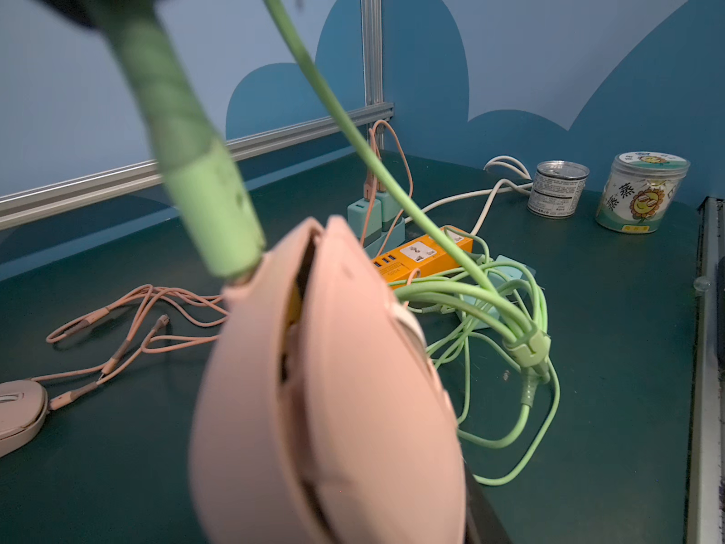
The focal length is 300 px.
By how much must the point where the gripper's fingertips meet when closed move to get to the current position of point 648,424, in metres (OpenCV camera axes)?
(0.210, 0.050, 0.117)

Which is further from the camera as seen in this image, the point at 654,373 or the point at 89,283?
the point at 89,283

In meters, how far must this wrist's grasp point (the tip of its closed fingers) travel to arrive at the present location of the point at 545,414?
0.194

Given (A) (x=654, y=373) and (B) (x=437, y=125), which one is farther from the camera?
(B) (x=437, y=125)

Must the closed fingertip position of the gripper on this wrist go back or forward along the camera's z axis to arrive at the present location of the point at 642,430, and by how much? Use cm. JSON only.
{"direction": "forward", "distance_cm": 11.4}

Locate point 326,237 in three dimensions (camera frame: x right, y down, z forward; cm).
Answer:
(-0.7, -0.6, 6.4)

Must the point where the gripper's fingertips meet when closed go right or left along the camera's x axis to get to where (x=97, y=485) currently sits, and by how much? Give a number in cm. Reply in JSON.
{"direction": "left", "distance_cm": 18.5}

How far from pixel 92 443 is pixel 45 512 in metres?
0.041

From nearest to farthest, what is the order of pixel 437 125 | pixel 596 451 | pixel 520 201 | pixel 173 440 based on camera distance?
pixel 596 451
pixel 173 440
pixel 520 201
pixel 437 125

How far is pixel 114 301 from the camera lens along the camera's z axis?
358 mm

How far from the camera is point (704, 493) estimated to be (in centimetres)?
17.1

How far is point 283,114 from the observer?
668mm

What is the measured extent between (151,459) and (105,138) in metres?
0.473

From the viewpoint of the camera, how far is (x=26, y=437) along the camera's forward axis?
22.9 cm

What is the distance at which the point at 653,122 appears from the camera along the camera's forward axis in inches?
19.39

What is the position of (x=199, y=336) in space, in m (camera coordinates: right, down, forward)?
(-0.160, 0.060, 0.307)

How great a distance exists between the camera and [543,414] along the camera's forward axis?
0.725 feet

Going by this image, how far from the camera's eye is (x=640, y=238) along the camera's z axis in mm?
403

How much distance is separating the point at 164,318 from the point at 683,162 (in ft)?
2.124

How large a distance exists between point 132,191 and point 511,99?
686 millimetres

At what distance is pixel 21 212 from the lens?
417 mm

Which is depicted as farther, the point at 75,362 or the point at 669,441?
the point at 75,362

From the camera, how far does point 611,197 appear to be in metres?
0.415

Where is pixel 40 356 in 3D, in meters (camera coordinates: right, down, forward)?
(-0.304, 0.075, 0.301)

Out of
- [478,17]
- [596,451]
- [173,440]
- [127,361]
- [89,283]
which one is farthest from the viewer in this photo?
[478,17]

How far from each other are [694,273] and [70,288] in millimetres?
745

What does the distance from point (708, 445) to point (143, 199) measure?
70.7cm
